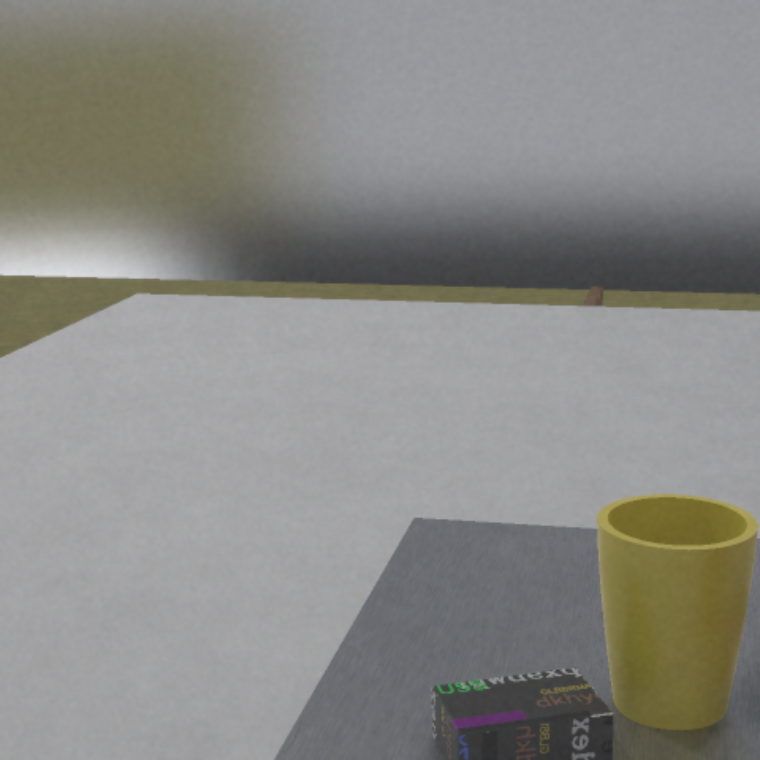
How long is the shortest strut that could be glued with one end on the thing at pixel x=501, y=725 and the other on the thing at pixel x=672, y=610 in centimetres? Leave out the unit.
1.8
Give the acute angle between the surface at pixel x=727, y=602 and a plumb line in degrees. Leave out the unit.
5
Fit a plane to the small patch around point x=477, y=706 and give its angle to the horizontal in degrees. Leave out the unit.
0
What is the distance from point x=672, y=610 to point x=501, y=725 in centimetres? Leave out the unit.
9.2
